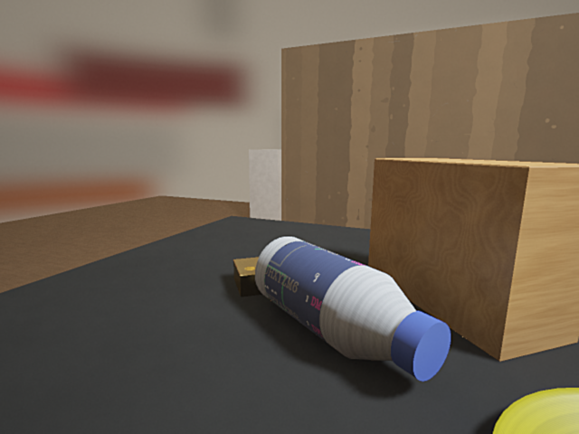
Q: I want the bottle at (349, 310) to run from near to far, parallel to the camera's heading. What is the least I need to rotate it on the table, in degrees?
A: 34 deg.
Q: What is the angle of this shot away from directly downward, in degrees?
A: 78 deg.
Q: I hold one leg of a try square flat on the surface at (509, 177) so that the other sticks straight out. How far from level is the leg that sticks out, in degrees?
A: 0 deg.
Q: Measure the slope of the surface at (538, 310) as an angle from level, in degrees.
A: 90 deg.
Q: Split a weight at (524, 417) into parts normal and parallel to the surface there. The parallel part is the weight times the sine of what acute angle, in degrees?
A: 28 deg.
